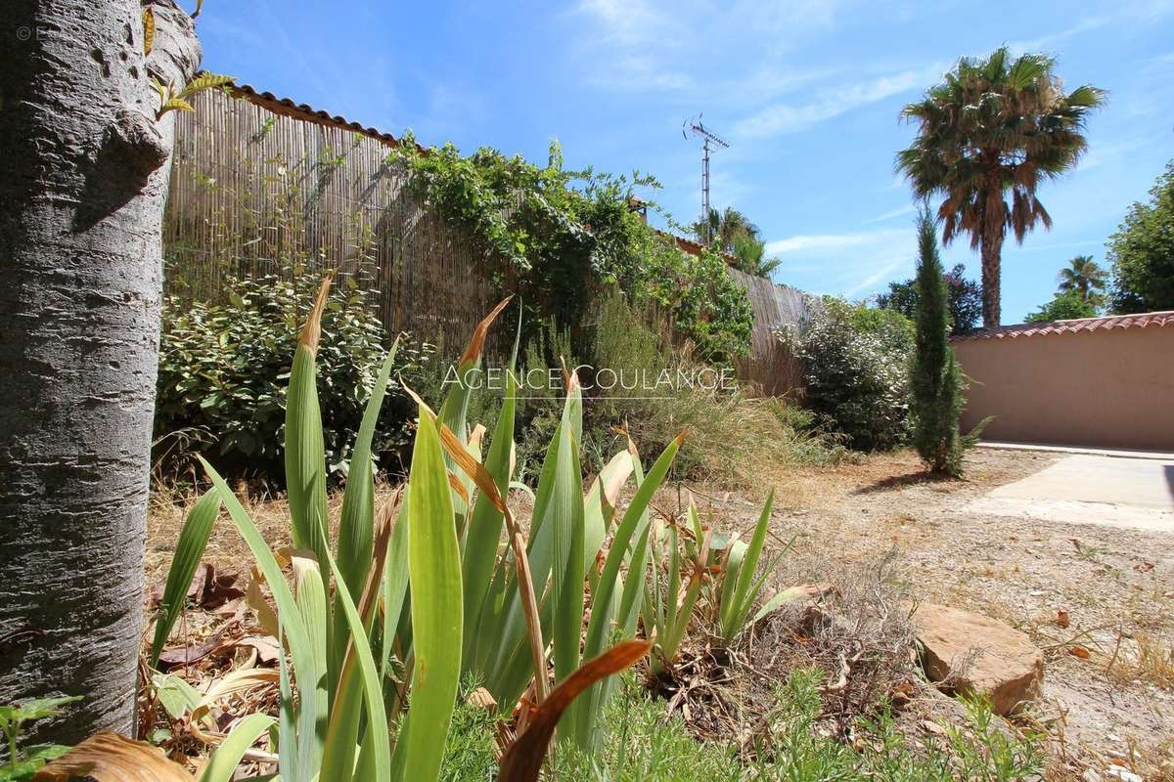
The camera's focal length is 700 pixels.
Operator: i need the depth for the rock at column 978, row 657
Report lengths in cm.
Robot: The depth is 137.1 cm.
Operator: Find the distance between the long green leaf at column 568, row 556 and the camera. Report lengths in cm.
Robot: It's roughly 100.2 cm from the lens.
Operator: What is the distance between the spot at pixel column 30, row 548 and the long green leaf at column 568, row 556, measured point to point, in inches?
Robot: It's about 27.3 in.
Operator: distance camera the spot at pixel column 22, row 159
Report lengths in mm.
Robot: Estimated at 882 mm.
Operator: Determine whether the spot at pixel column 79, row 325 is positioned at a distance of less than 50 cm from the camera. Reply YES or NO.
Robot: NO.
